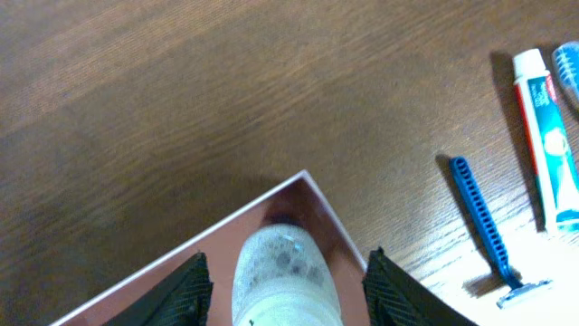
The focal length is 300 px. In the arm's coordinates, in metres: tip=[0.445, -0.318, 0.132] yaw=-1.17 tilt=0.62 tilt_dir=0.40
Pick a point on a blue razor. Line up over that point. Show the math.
Blue razor: at (463, 176)
Where the gripper would land: (287, 253)
Error right in the picture ≈ 0.138 m
Error up in the picture ≈ 0.047 m
Picture right, in the arm's axes = (cos(yaw), sin(yaw)) = (cos(-1.17), sin(-1.17)) = (0.390, -0.921)
Picture up, in the arm's axes = (-sin(yaw), cos(yaw)) = (0.921, 0.390)
Move = error right * picture right + error up * picture up = 0.138 * (0.390, -0.921) + 0.047 * (0.921, 0.390) = (0.097, -0.109) m
Goal = tip + move = (0.445, -0.318) + (0.097, -0.109) = (0.542, -0.427) m
Length of the move = sqrt(0.097^2 + (-0.109)^2) = 0.146 m
Already lined up (within 0.02 m)? 0.146 >= 0.02, so no
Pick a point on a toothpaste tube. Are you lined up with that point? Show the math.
Toothpaste tube: at (554, 164)
Where the gripper would land: (287, 253)
Error right in the picture ≈ 0.206 m
Error up in the picture ≈ 0.056 m
Picture right, in the arm's axes = (cos(yaw), sin(yaw)) = (cos(-1.17), sin(-1.17)) = (0.390, -0.921)
Picture up, in the arm's axes = (-sin(yaw), cos(yaw)) = (0.921, 0.390)
Move = error right * picture right + error up * picture up = 0.206 * (0.390, -0.921) + 0.056 * (0.921, 0.390) = (0.132, -0.168) m
Goal = tip + move = (0.445, -0.318) + (0.132, -0.168) = (0.577, -0.486) m
Length of the move = sqrt(0.132^2 + (-0.168)^2) = 0.214 m
Lined up (within 0.02 m)? 0.214 >= 0.02, so no
